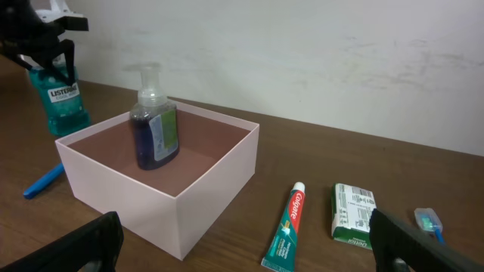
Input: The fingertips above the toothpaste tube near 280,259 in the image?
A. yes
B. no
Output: A. yes
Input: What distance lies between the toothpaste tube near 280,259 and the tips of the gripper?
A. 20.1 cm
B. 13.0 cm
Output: A. 20.1 cm
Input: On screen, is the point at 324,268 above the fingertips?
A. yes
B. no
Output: B. no
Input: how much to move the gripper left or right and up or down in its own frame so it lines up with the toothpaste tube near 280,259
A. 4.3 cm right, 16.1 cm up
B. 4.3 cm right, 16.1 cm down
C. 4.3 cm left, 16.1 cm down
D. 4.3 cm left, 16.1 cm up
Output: B. 4.3 cm right, 16.1 cm down
